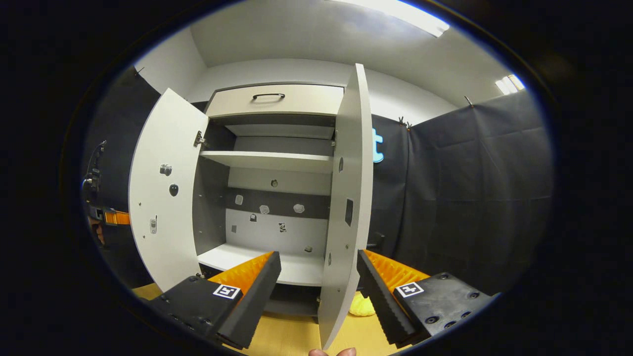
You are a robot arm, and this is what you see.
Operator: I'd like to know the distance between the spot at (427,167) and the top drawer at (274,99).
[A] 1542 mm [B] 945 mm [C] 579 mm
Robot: [B] 945 mm
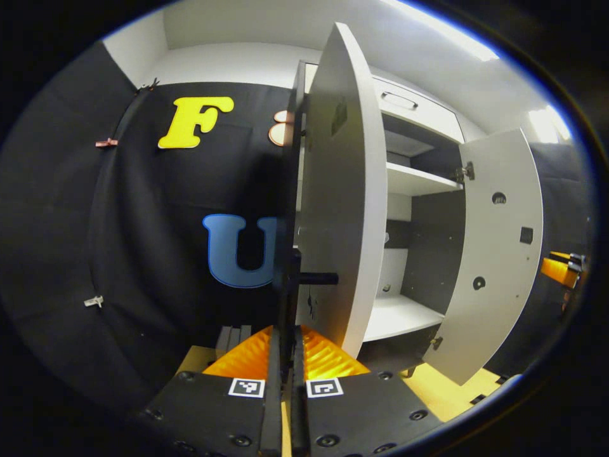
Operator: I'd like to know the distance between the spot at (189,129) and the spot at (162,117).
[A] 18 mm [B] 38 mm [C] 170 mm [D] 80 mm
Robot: [C] 170 mm
